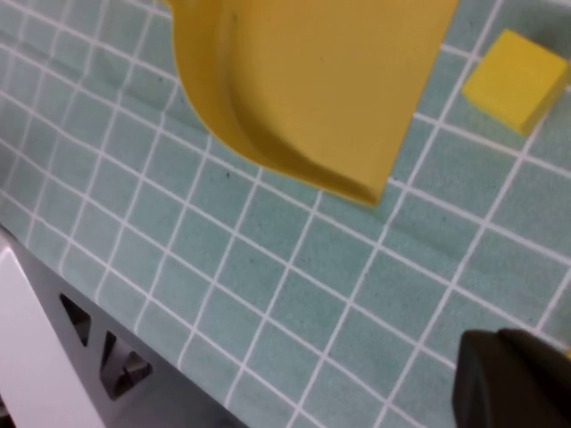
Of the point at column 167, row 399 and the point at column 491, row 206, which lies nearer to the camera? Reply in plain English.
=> Should be the point at column 491, row 206.
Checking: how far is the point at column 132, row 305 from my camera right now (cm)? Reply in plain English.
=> I'd say 42.6 centimetres.
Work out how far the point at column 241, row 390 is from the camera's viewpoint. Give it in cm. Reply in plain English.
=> It's roughly 37.6 centimetres from the lens.
